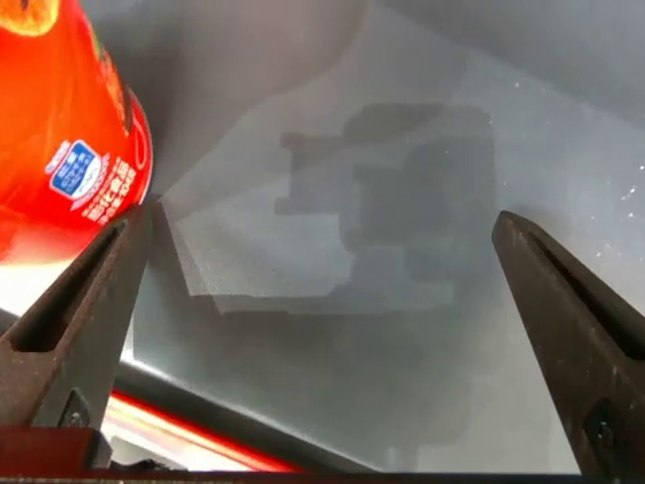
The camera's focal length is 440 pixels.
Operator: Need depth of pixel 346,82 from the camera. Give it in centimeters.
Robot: The distance between the lens and pixel 346,82 is 14.0 cm.
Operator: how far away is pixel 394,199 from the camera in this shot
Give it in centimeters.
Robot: The range from the camera to pixel 394,199 is 13.9 cm.
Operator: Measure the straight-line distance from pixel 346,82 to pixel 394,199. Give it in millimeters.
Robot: Straight-line distance, pixel 346,82 to pixel 394,199: 40 mm.
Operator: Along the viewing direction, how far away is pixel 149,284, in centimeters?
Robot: Measured from the camera, pixel 149,284 is 13.1 cm away.
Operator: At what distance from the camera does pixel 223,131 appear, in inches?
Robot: The estimated depth of pixel 223,131 from the camera is 5.3 in.
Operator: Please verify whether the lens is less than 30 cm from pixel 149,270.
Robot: yep
